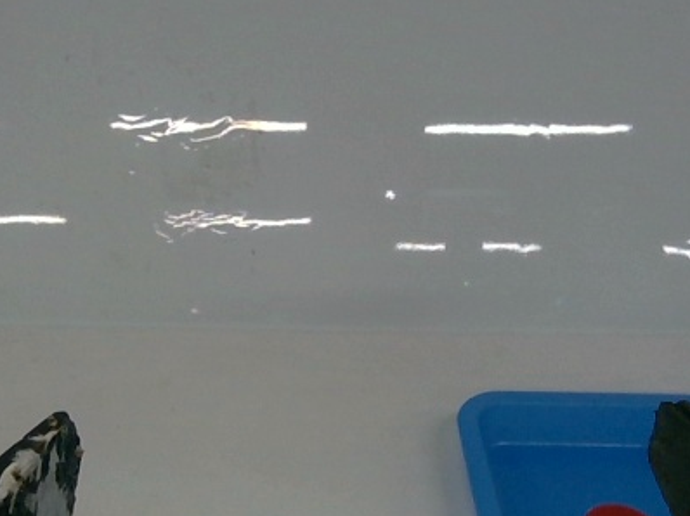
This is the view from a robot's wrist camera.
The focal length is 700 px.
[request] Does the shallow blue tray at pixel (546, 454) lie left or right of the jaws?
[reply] Right.
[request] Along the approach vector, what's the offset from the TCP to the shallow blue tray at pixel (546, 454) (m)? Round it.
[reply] About 0.28 m, forward only.
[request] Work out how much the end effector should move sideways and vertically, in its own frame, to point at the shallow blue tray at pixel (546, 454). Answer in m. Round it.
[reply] Go 0.15 m right and 0.28 m down.
